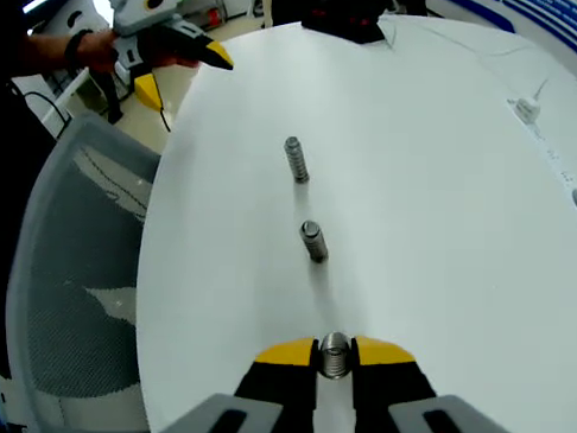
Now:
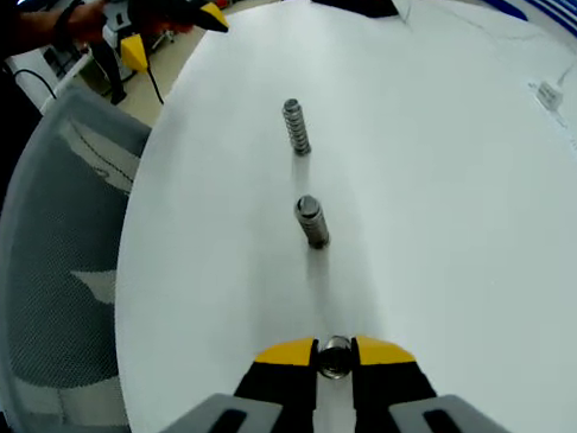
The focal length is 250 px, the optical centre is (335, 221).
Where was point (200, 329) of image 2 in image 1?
[216, 336]
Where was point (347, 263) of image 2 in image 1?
[344, 274]
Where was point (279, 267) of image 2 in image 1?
[286, 279]
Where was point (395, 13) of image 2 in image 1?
[382, 38]
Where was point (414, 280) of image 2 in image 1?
[403, 286]
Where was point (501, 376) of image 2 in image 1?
[487, 369]
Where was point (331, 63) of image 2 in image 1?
[324, 92]
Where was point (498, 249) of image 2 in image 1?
[477, 256]
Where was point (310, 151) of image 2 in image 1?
[309, 179]
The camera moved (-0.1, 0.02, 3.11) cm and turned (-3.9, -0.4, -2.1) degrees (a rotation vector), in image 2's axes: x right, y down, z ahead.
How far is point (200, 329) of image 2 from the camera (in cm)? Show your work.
Match in image 1: (216, 336)
Lens distortion: too large to triangulate
Estimated depth ≈ 16.1 cm
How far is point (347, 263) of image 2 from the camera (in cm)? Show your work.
Match in image 1: (344, 274)
Lens distortion: small
Corrected for the turn = (344, 274) rotated by (3.9, 0.4, 2.1) degrees = (344, 257)
Parallax in y = 257 - 263 = -6 px, too small to triangulate
Estimated depth ≈ 17.9 cm
